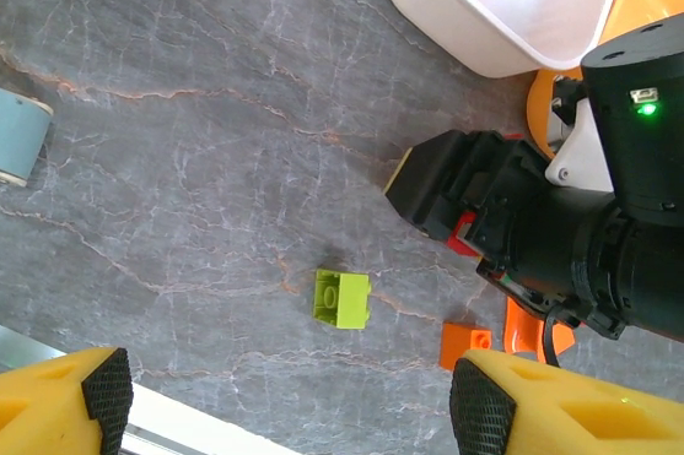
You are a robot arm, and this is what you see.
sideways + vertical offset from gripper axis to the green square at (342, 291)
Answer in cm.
Go 2.9 cm to the right and 10.1 cm down.
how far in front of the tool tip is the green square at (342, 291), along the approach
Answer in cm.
I'd say 15.8 cm.
